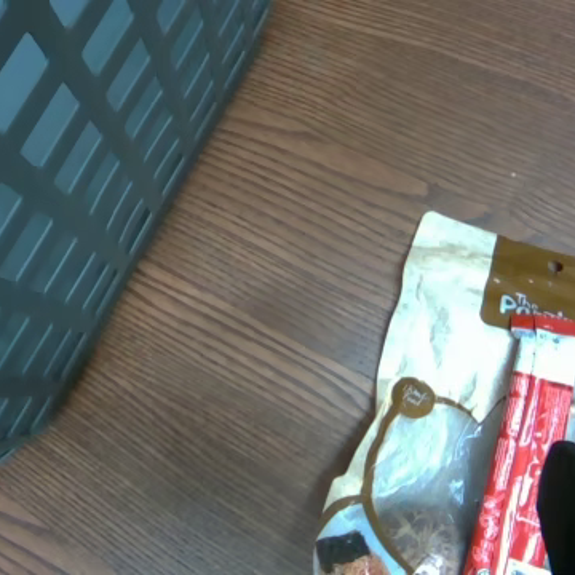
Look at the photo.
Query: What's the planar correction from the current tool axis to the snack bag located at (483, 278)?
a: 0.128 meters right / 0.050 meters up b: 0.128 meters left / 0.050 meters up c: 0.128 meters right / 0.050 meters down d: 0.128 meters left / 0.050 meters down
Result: c
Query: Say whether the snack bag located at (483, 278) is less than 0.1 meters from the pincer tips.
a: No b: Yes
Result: a
